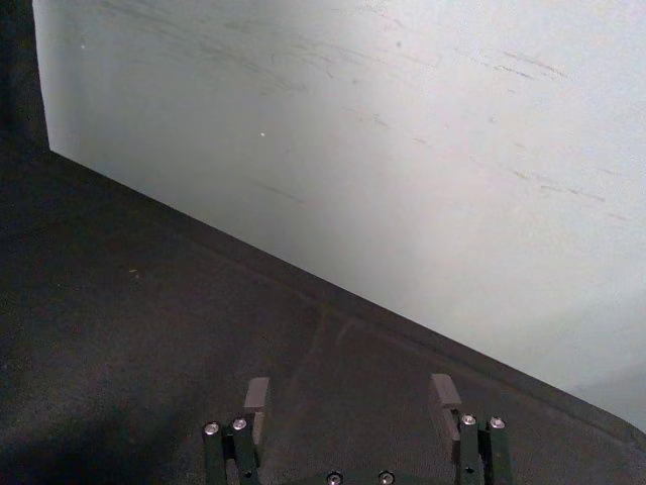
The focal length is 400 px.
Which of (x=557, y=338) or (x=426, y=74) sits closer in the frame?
(x=426, y=74)

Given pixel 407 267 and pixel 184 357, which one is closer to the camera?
pixel 184 357

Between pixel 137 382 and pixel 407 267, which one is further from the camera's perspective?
pixel 407 267

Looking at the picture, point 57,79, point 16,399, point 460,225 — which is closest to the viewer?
point 16,399

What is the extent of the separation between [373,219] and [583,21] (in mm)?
393

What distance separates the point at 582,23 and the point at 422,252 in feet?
1.26

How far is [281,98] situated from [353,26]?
0.525 feet

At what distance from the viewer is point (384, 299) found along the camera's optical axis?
74.8cm

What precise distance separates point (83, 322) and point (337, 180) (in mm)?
477

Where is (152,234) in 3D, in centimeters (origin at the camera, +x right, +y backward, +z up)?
(-16.7, -39.2, 0.8)

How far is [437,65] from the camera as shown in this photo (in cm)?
57.5

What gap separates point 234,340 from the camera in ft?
1.05

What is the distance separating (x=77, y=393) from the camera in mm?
248

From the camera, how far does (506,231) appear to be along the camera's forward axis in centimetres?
63.2

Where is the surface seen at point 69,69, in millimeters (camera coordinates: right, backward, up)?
(-501, -780, 345)

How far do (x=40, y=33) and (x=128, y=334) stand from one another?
783mm

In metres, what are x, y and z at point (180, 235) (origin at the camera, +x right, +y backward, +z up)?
(-0.145, -0.405, 0.007)

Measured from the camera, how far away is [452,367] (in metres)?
0.38

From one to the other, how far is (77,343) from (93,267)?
8.0 cm

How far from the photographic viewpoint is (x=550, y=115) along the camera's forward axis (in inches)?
21.80

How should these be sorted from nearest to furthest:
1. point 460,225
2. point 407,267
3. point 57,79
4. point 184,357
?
point 184,357
point 460,225
point 407,267
point 57,79

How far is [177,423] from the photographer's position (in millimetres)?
259

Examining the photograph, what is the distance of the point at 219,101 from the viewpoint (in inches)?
27.62
